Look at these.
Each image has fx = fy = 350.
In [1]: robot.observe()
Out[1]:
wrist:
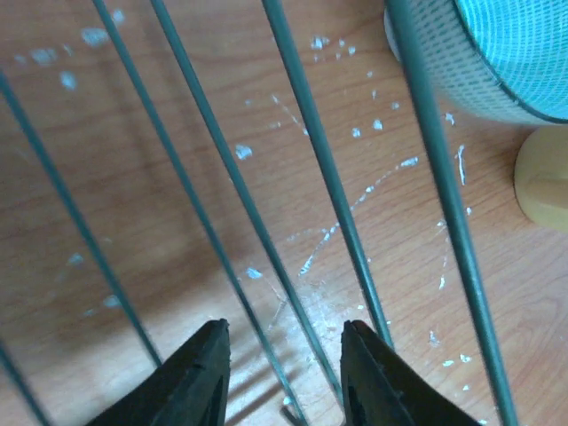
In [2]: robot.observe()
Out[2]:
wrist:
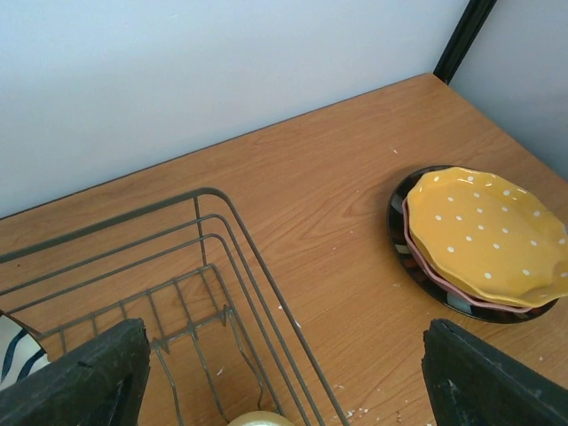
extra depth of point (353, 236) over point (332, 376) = 0.095 m
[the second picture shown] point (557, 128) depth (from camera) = 0.565 m
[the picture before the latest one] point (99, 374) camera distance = 0.113 m
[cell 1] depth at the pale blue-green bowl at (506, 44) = 0.157 m
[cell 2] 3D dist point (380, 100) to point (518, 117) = 0.250 m
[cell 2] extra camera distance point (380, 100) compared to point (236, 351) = 0.245 m
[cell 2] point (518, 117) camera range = 0.610 m
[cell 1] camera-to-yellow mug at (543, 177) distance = 0.177 m
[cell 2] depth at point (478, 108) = 0.669 m
